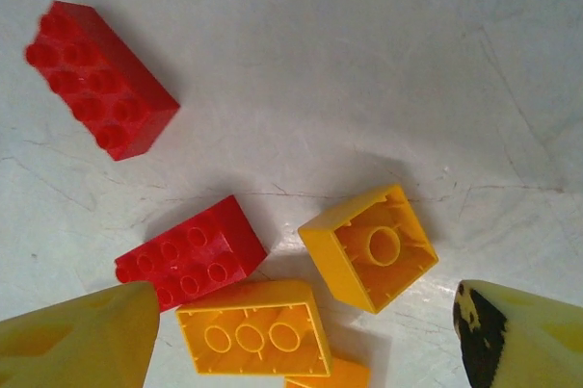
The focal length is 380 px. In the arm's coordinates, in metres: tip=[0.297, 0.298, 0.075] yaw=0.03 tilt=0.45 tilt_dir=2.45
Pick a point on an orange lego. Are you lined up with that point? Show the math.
Orange lego: at (368, 245)
Where the gripper would land: (337, 252)
Error right in the picture ≈ 0.009 m
Error up in the picture ≈ 0.001 m
Picture right, in the arm's axes = (cos(yaw), sin(yaw)) = (cos(0.03), sin(0.03)) = (1.000, 0.030)
Picture up, in the arm's axes = (-sin(yaw), cos(yaw)) = (-0.030, 1.000)
Move = error right × picture right + error up × picture up = 0.009 × (1.000, 0.030) + 0.001 × (-0.030, 1.000) = (0.009, 0.001) m
New position = tip + move = (0.297, 0.298) + (0.009, 0.001) = (0.306, 0.299) m
Length of the move = √(0.009² + 0.001²) = 0.009 m
Lined up (within 0.02 m)? 0.009 < 0.02, so yes
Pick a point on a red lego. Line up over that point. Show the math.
Red lego: at (109, 91)
Where the gripper would land: (337, 252)
Error right in the picture ≈ -0.097 m
Error up in the picture ≈ 0.052 m
Picture right, in the arm's axes = (cos(yaw), sin(yaw)) = (cos(0.03), sin(0.03)) = (1.000, 0.030)
Picture up, in the arm's axes = (-sin(yaw), cos(yaw)) = (-0.030, 1.000)
Move = error right × picture right + error up × picture up = -0.097 × (1.000, 0.030) + 0.052 × (-0.030, 1.000) = (-0.099, 0.049) m
New position = tip + move = (0.297, 0.298) + (-0.099, 0.049) = (0.198, 0.347) m
Length of the move = √((-0.099)² + 0.049²) = 0.110 m
Lined up to begin with (within 0.02 m)? 0.110 ≥ 0.02, so no
